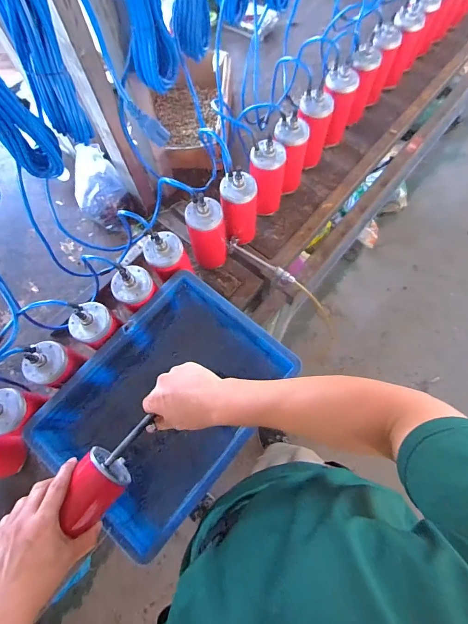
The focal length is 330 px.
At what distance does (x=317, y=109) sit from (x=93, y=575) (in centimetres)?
164.9

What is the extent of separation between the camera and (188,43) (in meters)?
0.555

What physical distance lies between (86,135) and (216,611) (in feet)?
2.009

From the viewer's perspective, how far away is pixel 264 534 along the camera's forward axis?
0.356 metres

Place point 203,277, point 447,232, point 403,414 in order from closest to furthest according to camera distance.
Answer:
point 403,414 → point 203,277 → point 447,232

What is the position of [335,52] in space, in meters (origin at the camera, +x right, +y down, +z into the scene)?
(0.226, -0.578, 0.746)

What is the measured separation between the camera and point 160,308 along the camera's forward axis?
64.0 cm

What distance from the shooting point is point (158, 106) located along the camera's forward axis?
97.2 cm

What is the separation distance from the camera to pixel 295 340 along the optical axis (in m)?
1.535

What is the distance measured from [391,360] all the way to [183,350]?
3.868 ft

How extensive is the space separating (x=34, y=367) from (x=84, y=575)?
3.597 ft

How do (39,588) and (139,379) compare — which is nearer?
(39,588)

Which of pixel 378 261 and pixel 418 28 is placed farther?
pixel 378 261

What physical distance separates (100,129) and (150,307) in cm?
35.0

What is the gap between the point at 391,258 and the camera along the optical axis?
1.697m

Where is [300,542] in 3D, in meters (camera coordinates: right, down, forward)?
(0.059, 0.204, 0.296)

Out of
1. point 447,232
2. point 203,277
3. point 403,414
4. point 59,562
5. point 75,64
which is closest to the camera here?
point 403,414

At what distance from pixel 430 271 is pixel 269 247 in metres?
1.268

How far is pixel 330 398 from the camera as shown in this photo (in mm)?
399

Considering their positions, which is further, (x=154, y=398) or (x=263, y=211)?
(x=263, y=211)

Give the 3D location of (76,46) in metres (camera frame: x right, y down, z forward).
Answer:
(-0.227, -0.384, 0.485)

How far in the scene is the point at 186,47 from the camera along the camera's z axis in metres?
0.557

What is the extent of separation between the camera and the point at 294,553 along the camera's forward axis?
0.289 m
